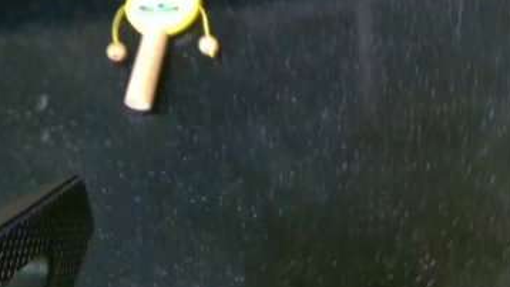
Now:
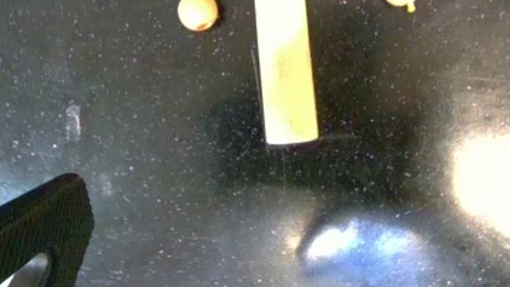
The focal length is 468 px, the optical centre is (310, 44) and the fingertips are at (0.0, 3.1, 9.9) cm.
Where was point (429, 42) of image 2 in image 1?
[221, 73]
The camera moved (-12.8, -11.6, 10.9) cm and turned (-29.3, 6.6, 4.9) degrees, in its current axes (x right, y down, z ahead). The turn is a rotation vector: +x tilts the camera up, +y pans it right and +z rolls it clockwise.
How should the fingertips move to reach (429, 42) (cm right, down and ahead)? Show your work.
Same point in image 1: (221, 73)
Lens distortion: small
Corrected for the turn = (221, 73) rotated by (29.3, -6.6, -4.9) degrees = (142, -173)
Disparity in x = 142 - 429 = -287 px
Pixels from centre = 142 - 310 = -168 px
Depth = (focal length * move right - pixels from centre * move ahead) / disparity = (468 * (-12.8) - (-168) * 10.9) / (-287) = (-5990.4 - (-1831.2)) / (-287) = -4159.2 / (-287) = 14.5 cm
Right of the camera = (x - centre x) * depth / focal length = (429 - 310) * 14.5 / 468 = 3.7 cm
Down from the camera = (y - centre y) * depth / focal length = (42 - 44) * 14.5 / 468 = -0.1 cm
From the fingertips = (right, down, depth) - fingertips = (3.7, -0.1, 14.5) - (0.0, 3.1, 9.9) = (3.7, -3.2, 4.6) cm
If I closed now, would that point be between the fingertips? no
